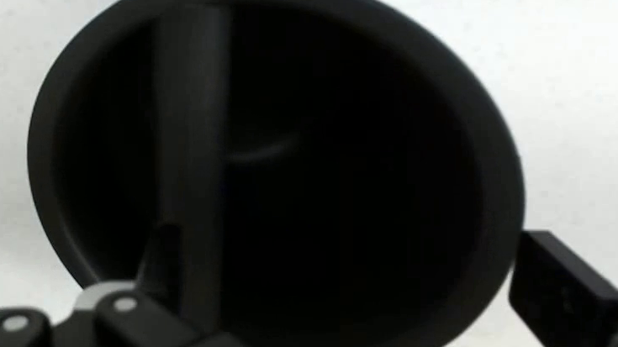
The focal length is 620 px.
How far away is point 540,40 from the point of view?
37.5 cm

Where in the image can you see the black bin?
(349, 168)

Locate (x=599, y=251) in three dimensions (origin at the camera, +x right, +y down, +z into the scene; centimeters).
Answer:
(20.6, 5.6, 47.1)

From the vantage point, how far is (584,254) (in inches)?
18.50

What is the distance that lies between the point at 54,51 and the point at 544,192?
327 millimetres

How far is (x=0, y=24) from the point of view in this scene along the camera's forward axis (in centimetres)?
32.4

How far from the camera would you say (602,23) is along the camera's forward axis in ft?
1.23

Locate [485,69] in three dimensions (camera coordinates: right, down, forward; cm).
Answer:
(10.3, -6.2, 38.0)

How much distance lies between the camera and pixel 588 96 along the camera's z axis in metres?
0.40

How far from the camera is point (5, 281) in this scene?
0.41 meters

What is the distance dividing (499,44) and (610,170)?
5.05 inches

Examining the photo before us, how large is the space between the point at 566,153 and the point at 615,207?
0.06 m

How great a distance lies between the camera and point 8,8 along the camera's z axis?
0.32 meters

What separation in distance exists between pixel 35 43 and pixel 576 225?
375mm

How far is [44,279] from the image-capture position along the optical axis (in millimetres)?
418
